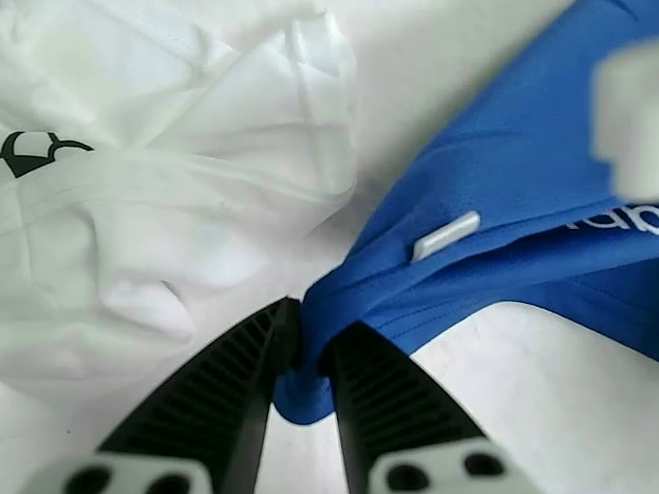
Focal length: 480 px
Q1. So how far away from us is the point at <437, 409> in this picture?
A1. 92 mm

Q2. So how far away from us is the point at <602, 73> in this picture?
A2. 191 mm

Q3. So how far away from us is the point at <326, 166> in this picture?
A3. 225 mm

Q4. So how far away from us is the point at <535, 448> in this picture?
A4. 245 mm

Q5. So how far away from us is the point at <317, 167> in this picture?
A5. 225 mm

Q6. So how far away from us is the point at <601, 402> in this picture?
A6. 238 mm

